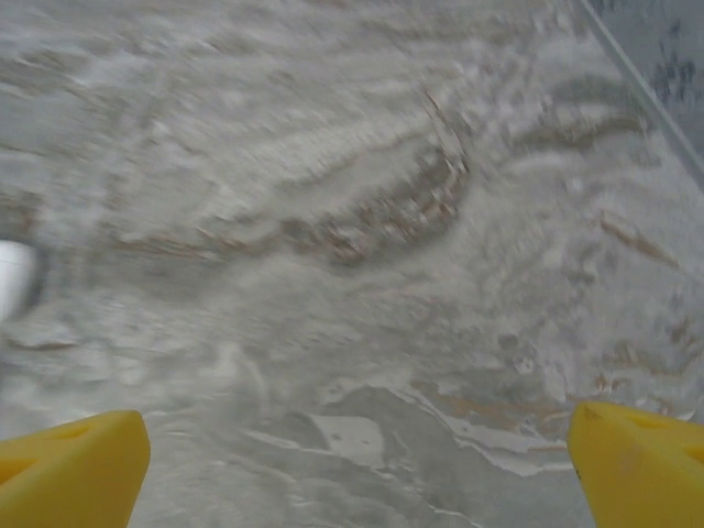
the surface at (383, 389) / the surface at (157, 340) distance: 11 cm
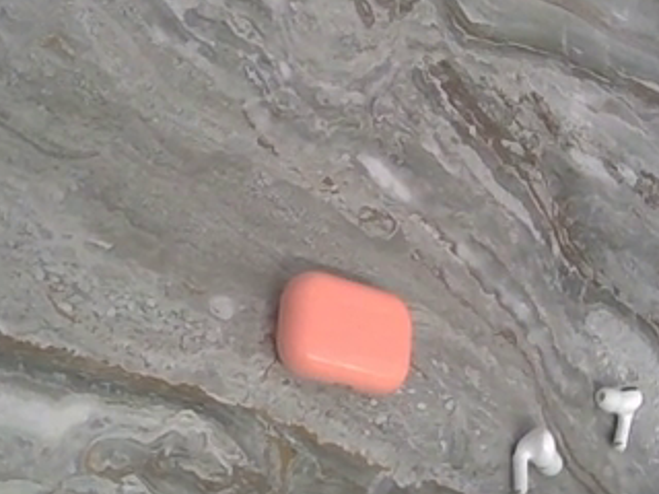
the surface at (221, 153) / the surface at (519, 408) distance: 18 cm
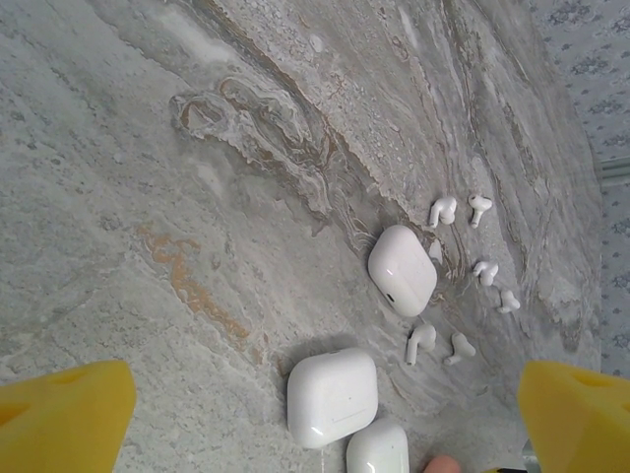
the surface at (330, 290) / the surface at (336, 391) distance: 6 cm
